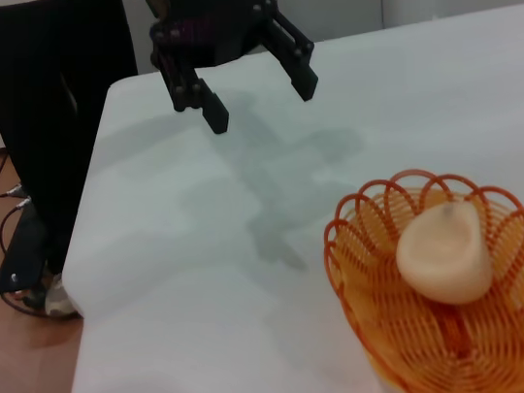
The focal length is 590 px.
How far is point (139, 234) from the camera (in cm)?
49.8
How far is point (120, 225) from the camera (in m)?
0.512
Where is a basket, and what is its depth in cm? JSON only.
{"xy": [423, 370], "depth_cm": 33.0}
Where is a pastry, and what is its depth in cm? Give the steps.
Position in the image: (445, 252)
Endpoints: (429, 208), (456, 303)
Apparent span = √((456 − 429)² + (303 − 208)²) = 99 px
Physical span ≈ 6.3 cm
Depth = focal length × physical span ÷ apparent span = 590 × 6.3 ÷ 99 = 37.5 cm
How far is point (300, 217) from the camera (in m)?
0.494
